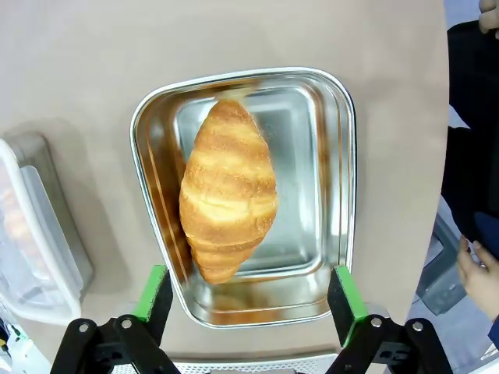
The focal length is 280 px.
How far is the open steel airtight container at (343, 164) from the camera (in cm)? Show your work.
Physical size: about 12.7 cm
Edges: (147, 209), (356, 188)
Size in the image = sqrt((356 - 147)^2 + (209 - 188)^2) = 210 px
Distance = focal length * physical size / size in the image = 280 * 12.7 / 210 = 16.9 cm
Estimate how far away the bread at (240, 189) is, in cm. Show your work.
Physical size: about 6.3 cm
Edges: (180, 193), (275, 188)
Size in the image = sqrt((275 - 180)^2 + (193 - 188)^2) = 95 px
Distance = focal length * physical size / size in the image = 280 * 6.3 / 95 = 18.6 cm
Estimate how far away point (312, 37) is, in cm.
17.5
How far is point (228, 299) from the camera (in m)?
0.230
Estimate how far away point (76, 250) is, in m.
0.233
